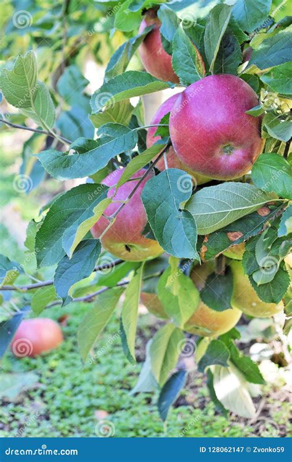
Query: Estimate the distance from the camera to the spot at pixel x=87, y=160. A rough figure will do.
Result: Around 27 in.
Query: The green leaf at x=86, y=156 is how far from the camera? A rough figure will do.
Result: Around 27 in.
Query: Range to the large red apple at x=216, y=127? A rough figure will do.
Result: Around 26 in.
